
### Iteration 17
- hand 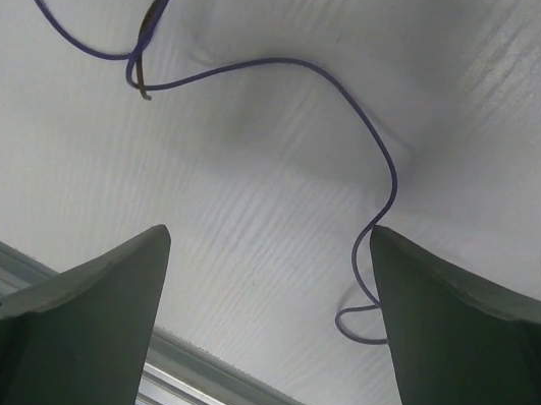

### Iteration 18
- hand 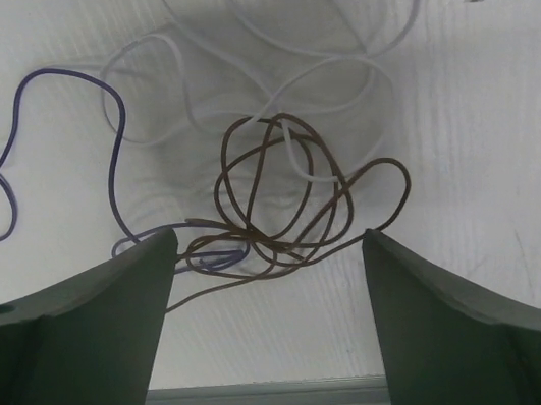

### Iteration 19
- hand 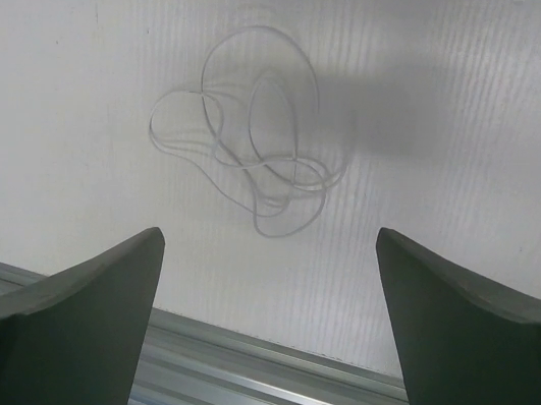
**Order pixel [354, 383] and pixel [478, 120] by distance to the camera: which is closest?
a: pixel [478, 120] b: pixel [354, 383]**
a

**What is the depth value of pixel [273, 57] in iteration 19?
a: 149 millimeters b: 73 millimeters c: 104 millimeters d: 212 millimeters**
d

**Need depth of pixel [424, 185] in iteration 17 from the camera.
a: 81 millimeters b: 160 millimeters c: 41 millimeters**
b

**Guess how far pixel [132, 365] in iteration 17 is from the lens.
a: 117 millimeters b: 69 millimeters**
a

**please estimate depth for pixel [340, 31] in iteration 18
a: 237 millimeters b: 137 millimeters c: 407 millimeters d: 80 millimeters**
b

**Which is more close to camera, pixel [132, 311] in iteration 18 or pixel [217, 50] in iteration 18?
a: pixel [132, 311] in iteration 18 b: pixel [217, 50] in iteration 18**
a

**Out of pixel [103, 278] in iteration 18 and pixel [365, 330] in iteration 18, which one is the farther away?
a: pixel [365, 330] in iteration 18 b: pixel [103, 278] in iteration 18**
a

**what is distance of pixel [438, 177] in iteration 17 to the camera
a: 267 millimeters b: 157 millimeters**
b

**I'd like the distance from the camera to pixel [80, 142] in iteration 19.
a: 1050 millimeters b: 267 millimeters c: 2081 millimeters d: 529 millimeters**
b

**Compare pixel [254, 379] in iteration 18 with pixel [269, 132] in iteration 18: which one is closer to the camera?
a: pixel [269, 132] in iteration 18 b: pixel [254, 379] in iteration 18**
a

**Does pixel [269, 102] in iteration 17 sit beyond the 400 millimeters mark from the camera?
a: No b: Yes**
a

